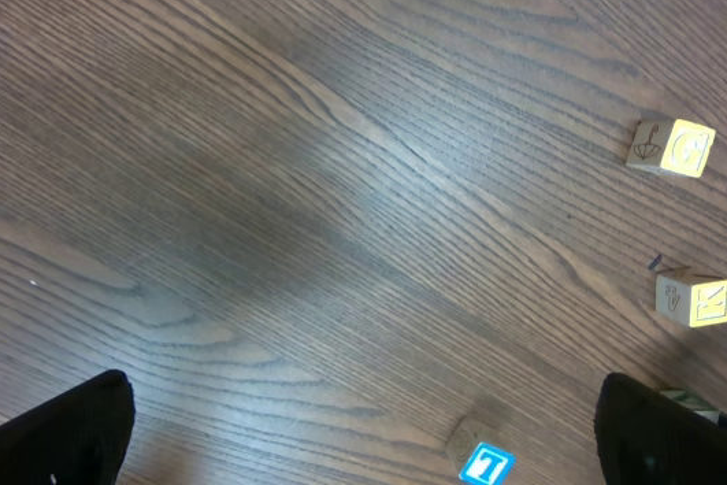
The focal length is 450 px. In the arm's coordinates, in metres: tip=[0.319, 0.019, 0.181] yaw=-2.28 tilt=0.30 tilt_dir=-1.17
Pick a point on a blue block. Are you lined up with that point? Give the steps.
Blue block: at (486, 463)
Going straight down, the gripper lands at: (316, 237)
Offset right in the image ≈ 0.111 m
Offset up in the image ≈ -0.150 m
Image right, in the arm's axes = (cos(yaw), sin(yaw)) = (cos(-2.28), sin(-2.28)) = (-0.651, -0.759)
Image up, in the arm's axes = (-sin(yaw), cos(yaw)) = (0.759, -0.651)
Move = offset right × image right + offset up × image up = 0.111 × (-0.651, -0.759) + (-0.150) × (0.759, -0.651) = (-0.186, 0.013) m
New position = tip + move = (0.319, 0.019) + (-0.186, 0.013) = (0.133, 0.032) m
Length of the move = √((-0.186)² + 0.013²) = 0.186 m
Lined up (within 0.02 m)? 0.186 ≥ 0.02, so no
